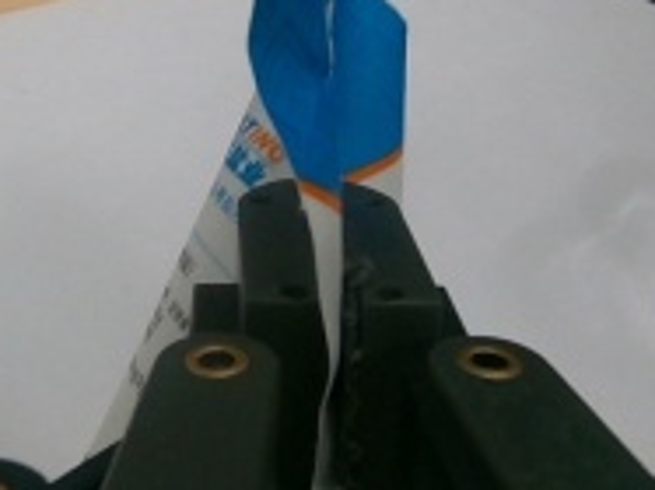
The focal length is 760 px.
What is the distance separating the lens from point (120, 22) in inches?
14.21

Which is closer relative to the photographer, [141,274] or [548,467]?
[548,467]

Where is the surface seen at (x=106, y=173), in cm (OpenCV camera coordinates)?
(-8.5, -2.8, 28.7)

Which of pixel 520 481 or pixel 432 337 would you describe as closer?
pixel 520 481

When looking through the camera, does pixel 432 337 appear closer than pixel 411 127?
Yes

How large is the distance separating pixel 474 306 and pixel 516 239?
0.049m

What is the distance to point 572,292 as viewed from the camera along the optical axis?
315 mm

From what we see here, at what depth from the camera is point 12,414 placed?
0.686ft

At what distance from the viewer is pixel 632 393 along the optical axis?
285 mm

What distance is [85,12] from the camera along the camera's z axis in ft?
1.178

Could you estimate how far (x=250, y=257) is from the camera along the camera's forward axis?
95 millimetres

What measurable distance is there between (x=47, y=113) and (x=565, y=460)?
11.10 inches

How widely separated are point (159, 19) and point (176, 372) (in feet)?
1.080

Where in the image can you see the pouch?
(313, 40)

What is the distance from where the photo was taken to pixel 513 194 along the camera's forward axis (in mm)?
350

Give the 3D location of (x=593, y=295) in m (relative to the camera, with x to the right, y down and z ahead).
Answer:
(0.106, 0.021, 0.316)

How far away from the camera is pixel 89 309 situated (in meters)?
0.241
